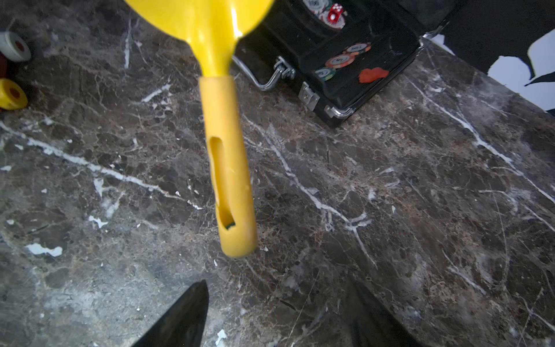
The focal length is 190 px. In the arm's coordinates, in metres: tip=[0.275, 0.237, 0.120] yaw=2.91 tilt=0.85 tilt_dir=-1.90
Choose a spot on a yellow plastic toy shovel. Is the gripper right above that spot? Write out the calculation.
Yellow plastic toy shovel: at (211, 23)
Spot straight below the gripper: (264, 275)
Gap right in the picture ≈ -0.034 m
Gap up in the picture ≈ 0.100 m
Picture right, in the arm's axes = (cos(yaw), sin(yaw)) = (cos(2.91), sin(2.91)) = (-0.973, 0.230)
Picture up, in the arm's axes = (-sin(yaw), cos(yaw)) = (-0.230, -0.973)
Move = gap right × picture right + gap up × picture up = -0.034 × (-0.973, 0.230) + 0.100 × (-0.230, -0.973) = (0.010, -0.105) m
New position = tip + move = (0.275, 0.237) + (0.010, -0.105) = (0.285, 0.132) m
Length of the move = √(0.010² + (-0.105)²) = 0.105 m
Lined up (within 0.02 m)? 0.105 ≥ 0.02, so no
